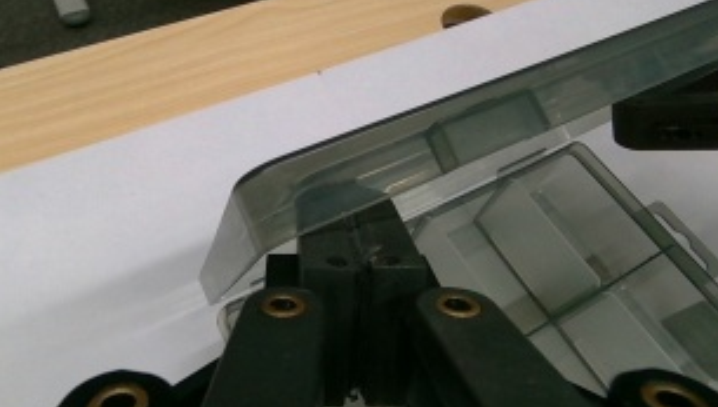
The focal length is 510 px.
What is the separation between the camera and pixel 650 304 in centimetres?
26.4

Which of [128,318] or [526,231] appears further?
[526,231]

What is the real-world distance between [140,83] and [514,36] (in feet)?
0.83

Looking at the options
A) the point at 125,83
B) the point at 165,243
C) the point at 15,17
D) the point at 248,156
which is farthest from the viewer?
the point at 15,17

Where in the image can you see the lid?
(467,132)

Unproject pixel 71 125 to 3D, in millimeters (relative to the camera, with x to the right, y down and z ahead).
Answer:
(-172, -47, 292)

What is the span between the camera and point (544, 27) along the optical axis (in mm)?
380

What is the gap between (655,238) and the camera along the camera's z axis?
0.25 meters

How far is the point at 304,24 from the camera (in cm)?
37.5

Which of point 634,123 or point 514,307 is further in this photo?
point 514,307

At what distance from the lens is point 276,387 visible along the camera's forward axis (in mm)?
58

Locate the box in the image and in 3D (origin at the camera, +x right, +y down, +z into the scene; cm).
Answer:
(608,288), at (10.4, 3.6, 22.5)

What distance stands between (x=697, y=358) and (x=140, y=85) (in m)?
0.34

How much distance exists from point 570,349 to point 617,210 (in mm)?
71

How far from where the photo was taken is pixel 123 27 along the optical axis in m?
1.21

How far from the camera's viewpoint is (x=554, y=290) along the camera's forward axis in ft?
0.81

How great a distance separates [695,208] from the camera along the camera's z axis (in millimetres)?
315

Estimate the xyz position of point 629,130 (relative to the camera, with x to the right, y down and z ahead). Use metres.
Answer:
(0.115, -0.031, 0.233)

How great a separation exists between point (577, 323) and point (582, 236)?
0.06 meters
